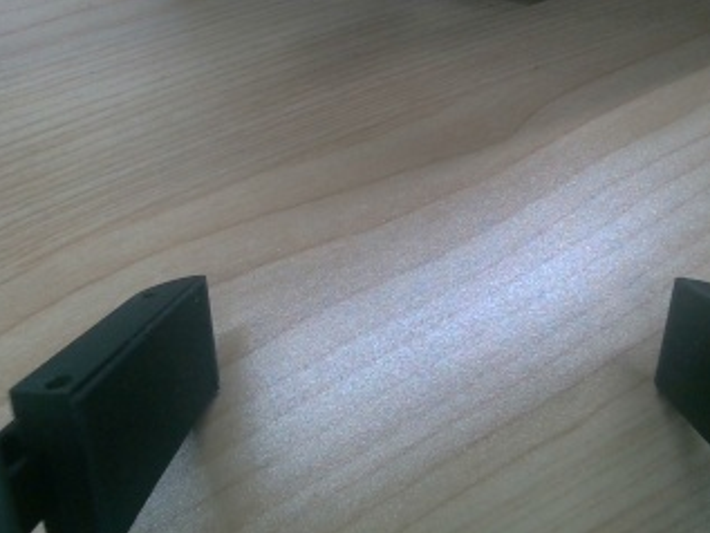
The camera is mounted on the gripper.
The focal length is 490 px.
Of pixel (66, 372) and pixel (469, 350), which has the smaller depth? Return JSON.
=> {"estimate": "pixel (66, 372)"}
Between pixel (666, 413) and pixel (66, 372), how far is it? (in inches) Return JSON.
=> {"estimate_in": 5.3}
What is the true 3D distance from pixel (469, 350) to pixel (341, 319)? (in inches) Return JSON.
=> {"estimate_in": 1.5}
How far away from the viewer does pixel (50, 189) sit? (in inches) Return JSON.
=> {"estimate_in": 7.1}
